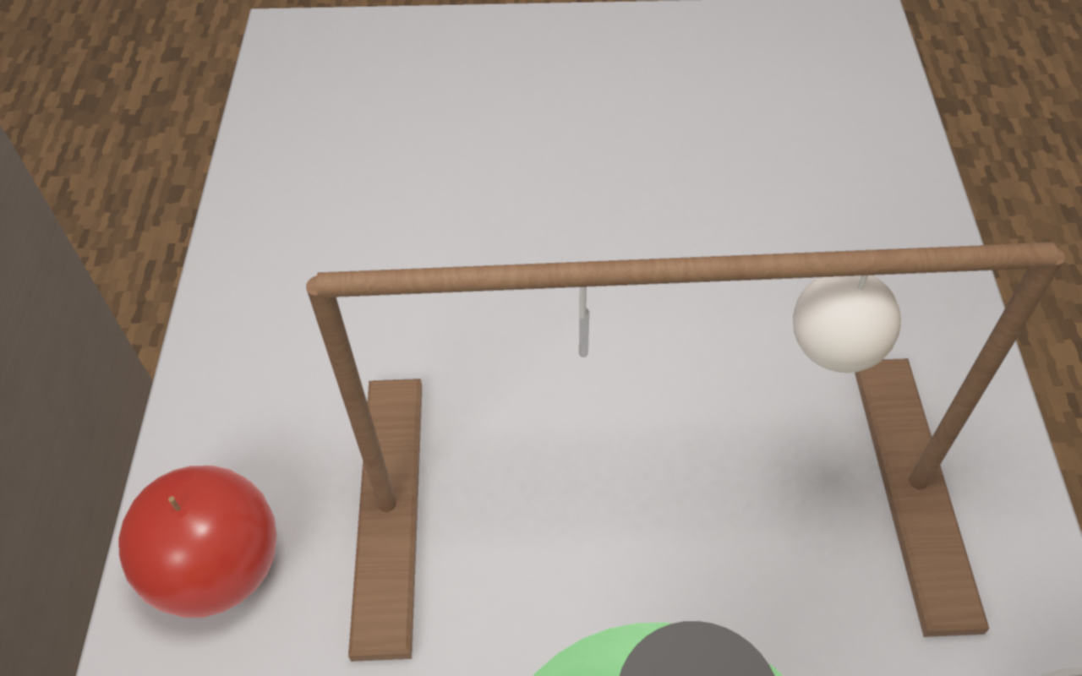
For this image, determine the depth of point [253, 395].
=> The depth is 59.7 cm.
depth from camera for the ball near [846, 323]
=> Roughly 40.2 cm from the viewpoint.
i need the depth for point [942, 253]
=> Approximately 38.9 cm.
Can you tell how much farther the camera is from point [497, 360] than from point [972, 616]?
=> It's 10.9 cm deeper.
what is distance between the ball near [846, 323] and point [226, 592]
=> About 30.8 cm.
